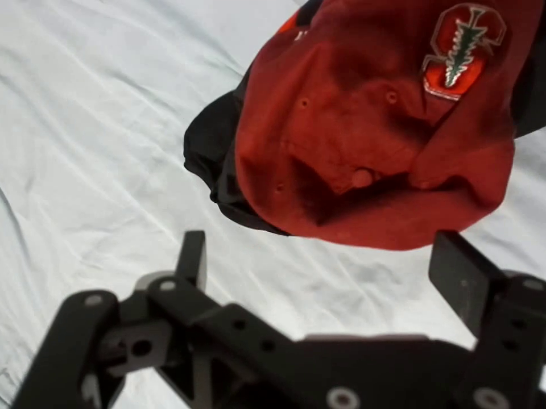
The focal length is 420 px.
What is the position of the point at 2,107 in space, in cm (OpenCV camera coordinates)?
(-43.2, -15.6, 63.7)

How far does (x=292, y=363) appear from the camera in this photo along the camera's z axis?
0.079 m

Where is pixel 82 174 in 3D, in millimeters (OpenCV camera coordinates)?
(-298, -47, 632)

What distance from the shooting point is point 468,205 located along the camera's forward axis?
26.1cm

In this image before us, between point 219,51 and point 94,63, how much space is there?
194 mm

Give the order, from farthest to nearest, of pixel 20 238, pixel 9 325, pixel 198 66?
1. pixel 9 325
2. pixel 20 238
3. pixel 198 66

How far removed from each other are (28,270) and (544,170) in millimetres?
866

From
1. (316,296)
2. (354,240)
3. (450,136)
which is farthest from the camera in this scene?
(316,296)

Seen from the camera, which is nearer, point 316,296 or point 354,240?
point 354,240

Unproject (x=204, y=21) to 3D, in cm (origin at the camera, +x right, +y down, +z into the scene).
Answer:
(-7.6, -20.1, 45.4)

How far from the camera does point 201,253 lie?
0.136m

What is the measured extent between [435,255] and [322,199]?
0.124 meters

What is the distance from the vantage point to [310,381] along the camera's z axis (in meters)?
0.074

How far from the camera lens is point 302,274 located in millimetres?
549

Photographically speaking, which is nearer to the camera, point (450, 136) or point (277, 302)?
point (450, 136)

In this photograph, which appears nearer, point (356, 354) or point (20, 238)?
point (356, 354)

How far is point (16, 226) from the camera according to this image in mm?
761

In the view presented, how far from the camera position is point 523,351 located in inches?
3.44

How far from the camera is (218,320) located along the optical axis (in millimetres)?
93

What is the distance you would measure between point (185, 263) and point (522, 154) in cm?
35.9

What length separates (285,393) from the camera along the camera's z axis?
7.2 cm

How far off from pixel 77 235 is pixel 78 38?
32.9cm

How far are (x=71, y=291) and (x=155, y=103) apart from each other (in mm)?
461
